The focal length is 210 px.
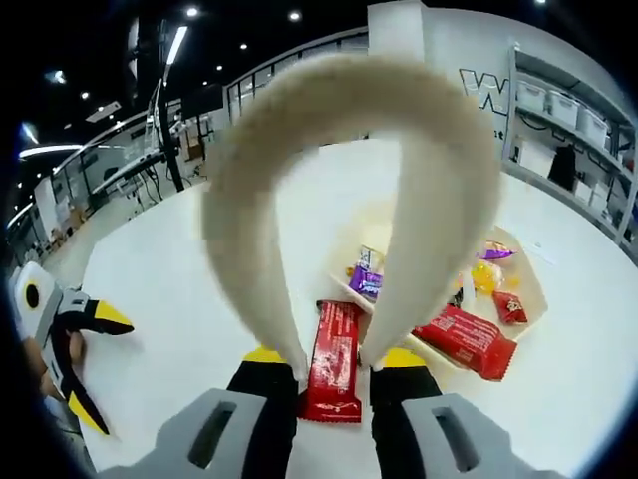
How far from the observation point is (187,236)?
0.263 m

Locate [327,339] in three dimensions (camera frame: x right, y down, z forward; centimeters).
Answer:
(-0.2, 5.7, 12.4)

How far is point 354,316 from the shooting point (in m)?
0.140

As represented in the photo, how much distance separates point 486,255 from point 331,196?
9.96 inches

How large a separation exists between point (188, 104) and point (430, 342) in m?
2.734

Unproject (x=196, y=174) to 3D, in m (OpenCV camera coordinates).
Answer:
(-2.656, -1.495, 3.355)

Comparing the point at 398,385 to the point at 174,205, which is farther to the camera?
the point at 174,205

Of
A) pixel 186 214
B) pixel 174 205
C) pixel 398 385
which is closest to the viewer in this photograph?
pixel 398 385

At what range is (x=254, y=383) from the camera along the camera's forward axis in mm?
61

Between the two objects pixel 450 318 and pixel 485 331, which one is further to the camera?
pixel 450 318

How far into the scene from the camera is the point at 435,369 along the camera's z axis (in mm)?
116

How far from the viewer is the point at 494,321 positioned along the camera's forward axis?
0.129 meters

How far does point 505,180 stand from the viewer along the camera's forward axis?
1.663ft

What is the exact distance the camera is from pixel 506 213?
306 mm

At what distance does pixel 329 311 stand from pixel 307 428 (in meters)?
0.082

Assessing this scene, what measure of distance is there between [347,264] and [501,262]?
0.166 m

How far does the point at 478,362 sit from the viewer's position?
7.2 cm
